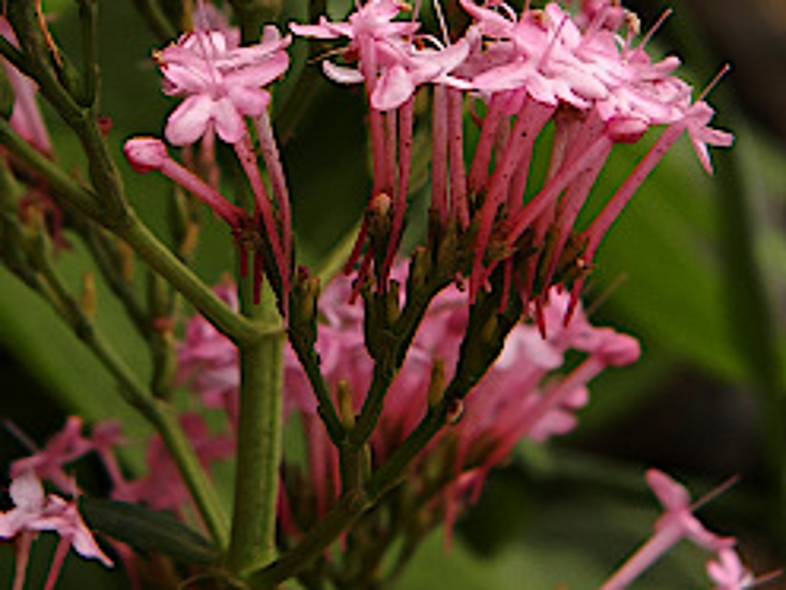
Q: How far is the green stem at pixel (x=144, y=407) located from the pink flower at pixel (x=220, y=80)? Answer in cm.
A: Just about 2.7 cm.
Q: Is the green stem at pixel (x=144, y=407) or the pink flower at pixel (x=220, y=80) the nearer one?
A: The pink flower is the nearer one.
